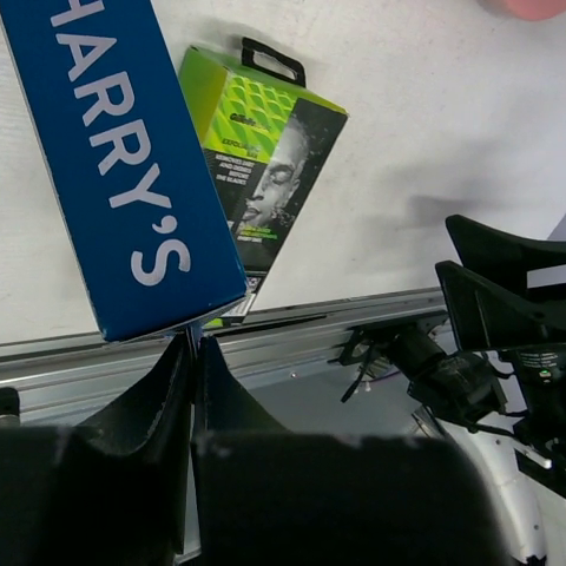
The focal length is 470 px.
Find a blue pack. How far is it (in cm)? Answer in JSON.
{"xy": [140, 205], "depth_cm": 11.0}
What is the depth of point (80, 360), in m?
0.404
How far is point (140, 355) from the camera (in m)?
0.438
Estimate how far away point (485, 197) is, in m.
0.546
